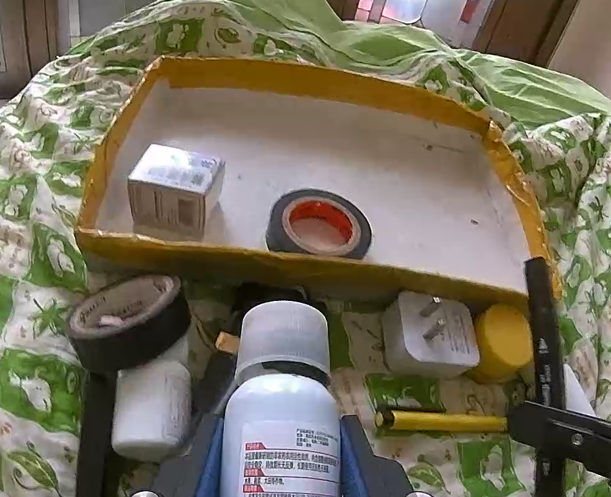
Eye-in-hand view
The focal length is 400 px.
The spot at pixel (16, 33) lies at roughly 96.4 cm from the camera.
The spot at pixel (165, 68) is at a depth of 28.6 cm.
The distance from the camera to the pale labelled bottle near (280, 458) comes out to 8.7 cm.
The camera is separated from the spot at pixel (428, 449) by 17.3 cm.
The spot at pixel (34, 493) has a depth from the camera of 10.5 cm.
